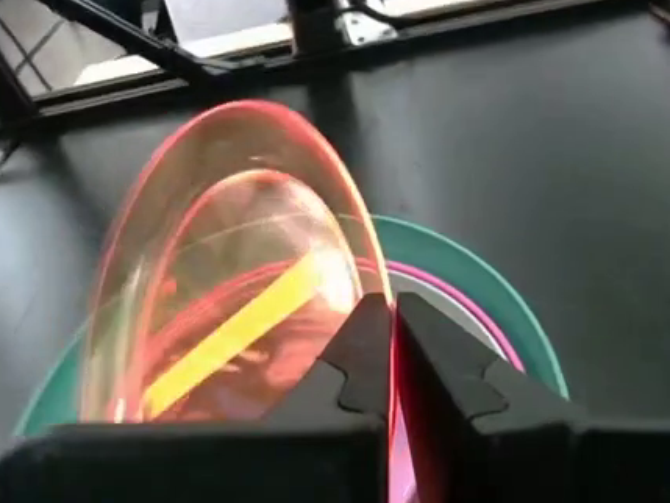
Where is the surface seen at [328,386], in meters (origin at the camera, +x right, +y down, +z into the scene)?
(-0.001, 0.018, 0.068)

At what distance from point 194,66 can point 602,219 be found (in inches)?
16.41

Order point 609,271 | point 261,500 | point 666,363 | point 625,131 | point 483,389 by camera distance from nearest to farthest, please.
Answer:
point 261,500, point 483,389, point 666,363, point 609,271, point 625,131

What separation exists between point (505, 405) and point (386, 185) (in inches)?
12.96

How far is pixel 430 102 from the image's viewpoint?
46.2cm

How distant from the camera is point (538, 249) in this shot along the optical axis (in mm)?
311

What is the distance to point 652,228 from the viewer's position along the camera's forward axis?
0.31m

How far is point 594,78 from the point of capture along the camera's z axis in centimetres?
44.1

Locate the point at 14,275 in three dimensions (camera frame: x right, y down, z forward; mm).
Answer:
(-243, 18, 384)

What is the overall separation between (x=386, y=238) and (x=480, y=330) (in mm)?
76

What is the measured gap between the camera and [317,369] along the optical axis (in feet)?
0.24

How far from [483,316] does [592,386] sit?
0.219 feet

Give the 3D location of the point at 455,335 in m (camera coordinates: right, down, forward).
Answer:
(0.020, 0.014, 0.084)

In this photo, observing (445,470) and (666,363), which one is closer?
(445,470)

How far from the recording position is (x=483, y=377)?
7.0 centimetres

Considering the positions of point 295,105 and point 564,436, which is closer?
point 564,436

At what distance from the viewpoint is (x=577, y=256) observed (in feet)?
0.99

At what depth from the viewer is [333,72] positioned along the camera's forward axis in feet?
1.77

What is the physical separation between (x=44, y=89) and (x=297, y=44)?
0.32 meters

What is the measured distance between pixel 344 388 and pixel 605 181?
1.111ft

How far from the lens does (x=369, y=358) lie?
0.247 feet

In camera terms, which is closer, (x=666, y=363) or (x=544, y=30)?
(x=666, y=363)

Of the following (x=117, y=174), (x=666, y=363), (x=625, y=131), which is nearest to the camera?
(x=666, y=363)
